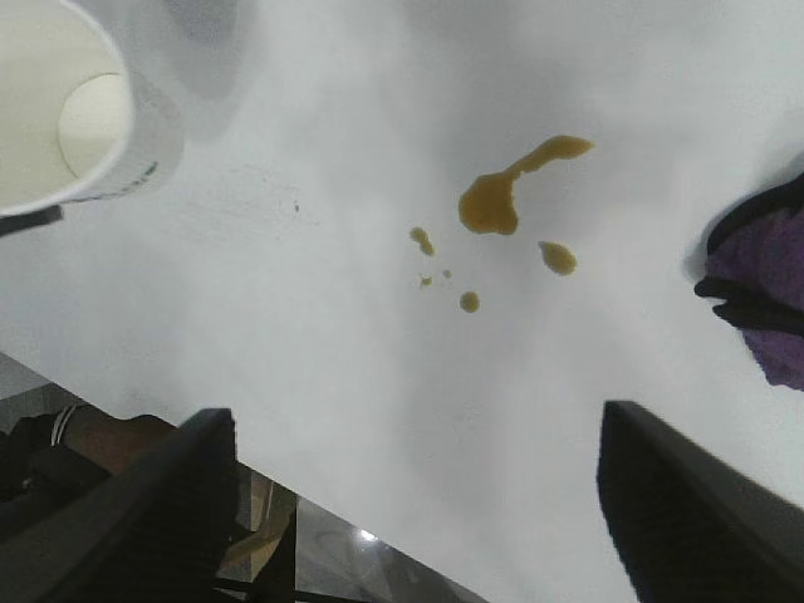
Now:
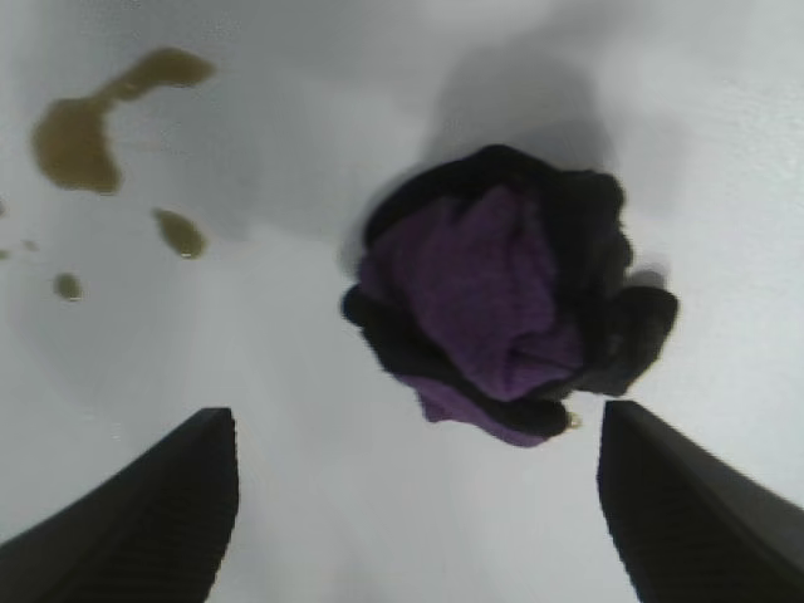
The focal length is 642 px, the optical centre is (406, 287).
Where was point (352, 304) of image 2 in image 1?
[707, 287]
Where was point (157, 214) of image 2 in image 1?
[542, 245]
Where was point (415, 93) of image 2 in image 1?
[747, 143]
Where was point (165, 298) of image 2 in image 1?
[539, 306]
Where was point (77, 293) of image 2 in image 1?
[476, 307]
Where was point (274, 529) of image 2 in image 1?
hidden
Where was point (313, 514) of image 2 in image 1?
hidden
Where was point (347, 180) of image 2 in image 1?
[690, 209]
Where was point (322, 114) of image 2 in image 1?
[673, 165]
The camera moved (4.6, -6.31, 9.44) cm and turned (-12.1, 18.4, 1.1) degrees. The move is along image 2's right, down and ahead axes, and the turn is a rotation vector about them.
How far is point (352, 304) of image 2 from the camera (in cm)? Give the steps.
Match in image 1: (707, 287)
Lens distortion: small
Corrected for the turn = (707, 287) rotated by (12.1, -18.4, -1.1) degrees = (484, 151)
Parallax in y = 151 - 304 = -153 px
Pixels from centre = 151 - 287 = -136 px
Depth = (focal length * move down - pixels from centre * move ahead) / parallax = (642 * (-6.31) - (-136) * 9.44) / (-153) = (-4051.02 - (-1283.84)) / (-153) = -2767.18 / (-153) = 18.1 cm
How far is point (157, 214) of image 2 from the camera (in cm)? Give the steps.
Match in image 1: (542, 245)
Lens distortion: small
Corrected for the turn = (542, 245) rotated by (12.1, -18.4, -1.1) degrees = (332, 105)
Parallax in x = 332 - 157 = 175 px
Pixels from centre = 332 - 406 = -74 px
Depth = (focal length * move right - pixels from centre * move ahead) / parallax = (642 * 4.6 - (-74) * 9.44) / 175 = (2953.2 - (-698.56)) / 175 = 3651.76 / 175 = 20.9 cm
